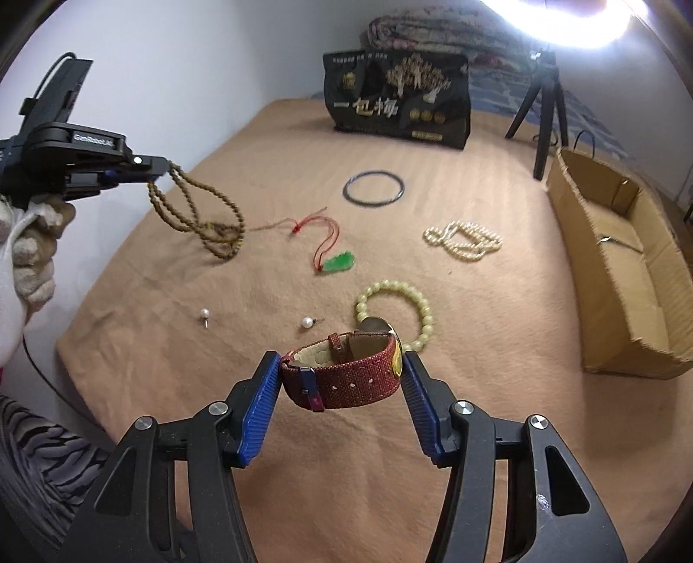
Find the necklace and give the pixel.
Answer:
(195, 217)

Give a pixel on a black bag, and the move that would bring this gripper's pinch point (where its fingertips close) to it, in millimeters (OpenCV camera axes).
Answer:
(399, 100), offset (86, -318, 192)

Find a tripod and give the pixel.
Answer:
(547,104)

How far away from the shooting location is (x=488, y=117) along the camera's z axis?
40.0cm

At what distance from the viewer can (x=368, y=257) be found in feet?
0.784

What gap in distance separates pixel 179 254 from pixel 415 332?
0.296m

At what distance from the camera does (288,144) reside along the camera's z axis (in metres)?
0.410

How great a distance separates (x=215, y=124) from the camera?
0.457 meters

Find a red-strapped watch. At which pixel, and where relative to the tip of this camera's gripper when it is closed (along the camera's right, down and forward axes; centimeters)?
[347,375], offset (0.1, -0.5, -3.6)

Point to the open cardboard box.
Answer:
(620,269)

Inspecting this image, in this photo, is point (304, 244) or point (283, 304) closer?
point (283, 304)

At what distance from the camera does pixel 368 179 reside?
0.309 m

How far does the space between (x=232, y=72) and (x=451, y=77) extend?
0.480 metres

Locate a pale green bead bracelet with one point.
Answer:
[394, 303]

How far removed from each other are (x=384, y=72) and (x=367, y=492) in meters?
0.484

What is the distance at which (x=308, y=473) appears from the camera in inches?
5.80

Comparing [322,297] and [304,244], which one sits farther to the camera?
[304,244]

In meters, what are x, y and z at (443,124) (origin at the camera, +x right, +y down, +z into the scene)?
(0.147, -0.233, 0.309)

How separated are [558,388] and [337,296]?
197 millimetres

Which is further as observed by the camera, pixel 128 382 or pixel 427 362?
pixel 128 382

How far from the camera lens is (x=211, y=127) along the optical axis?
453mm

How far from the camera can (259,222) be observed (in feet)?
0.970

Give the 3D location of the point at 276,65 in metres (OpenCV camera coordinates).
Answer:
(-0.174, -0.601, 0.517)
